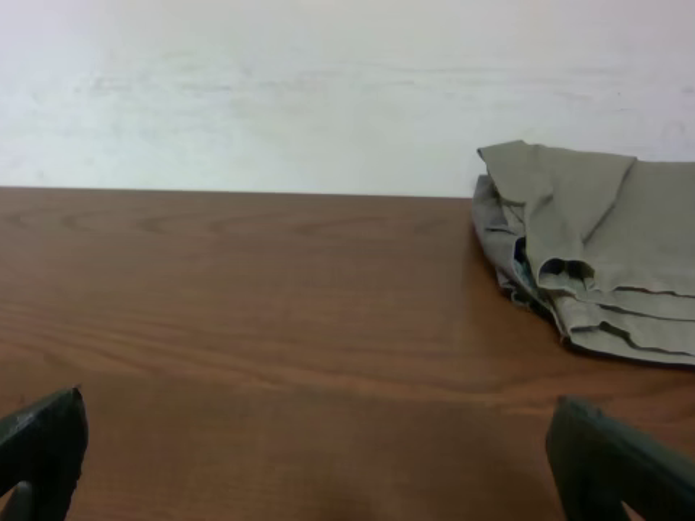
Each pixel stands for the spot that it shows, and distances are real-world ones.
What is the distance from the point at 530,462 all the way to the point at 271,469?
0.152 m

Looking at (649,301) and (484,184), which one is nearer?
(649,301)

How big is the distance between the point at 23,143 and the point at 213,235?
0.368 meters

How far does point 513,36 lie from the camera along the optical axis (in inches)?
20.23

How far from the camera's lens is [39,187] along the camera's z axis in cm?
68.1

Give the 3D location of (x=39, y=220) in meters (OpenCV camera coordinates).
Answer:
(-0.398, -0.052, 0.580)

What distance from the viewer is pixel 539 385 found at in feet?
1.092

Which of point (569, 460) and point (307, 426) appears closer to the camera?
point (569, 460)

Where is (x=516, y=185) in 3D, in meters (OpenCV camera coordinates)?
(0.163, -0.072, 0.467)

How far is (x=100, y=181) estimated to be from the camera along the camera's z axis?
66.9 cm

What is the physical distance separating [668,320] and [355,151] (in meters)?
0.384

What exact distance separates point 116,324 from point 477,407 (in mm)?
299

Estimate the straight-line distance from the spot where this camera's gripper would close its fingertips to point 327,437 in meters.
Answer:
0.215

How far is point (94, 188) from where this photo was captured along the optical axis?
670mm

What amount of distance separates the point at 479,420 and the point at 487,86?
38.8 centimetres

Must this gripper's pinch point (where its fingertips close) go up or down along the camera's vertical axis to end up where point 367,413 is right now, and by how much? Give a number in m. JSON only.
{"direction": "down", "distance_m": 0.067}

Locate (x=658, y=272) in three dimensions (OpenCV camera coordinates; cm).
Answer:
(21.8, 0.9, 34.3)

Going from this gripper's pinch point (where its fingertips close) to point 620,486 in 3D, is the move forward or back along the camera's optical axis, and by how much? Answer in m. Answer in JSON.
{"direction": "back", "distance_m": 0.019}

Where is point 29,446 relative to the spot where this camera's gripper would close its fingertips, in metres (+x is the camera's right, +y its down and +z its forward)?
(-0.046, -0.004, -0.021)

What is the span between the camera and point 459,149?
22.90 inches

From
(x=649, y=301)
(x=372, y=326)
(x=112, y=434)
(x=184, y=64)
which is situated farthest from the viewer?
(x=184, y=64)

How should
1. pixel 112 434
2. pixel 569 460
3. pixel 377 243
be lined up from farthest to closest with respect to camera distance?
pixel 377 243, pixel 112 434, pixel 569 460

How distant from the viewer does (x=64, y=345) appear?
1.217 feet

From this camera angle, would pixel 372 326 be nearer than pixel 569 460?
No

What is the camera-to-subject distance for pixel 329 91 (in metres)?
0.565

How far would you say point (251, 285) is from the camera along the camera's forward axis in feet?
1.460

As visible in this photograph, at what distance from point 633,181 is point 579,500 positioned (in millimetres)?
449
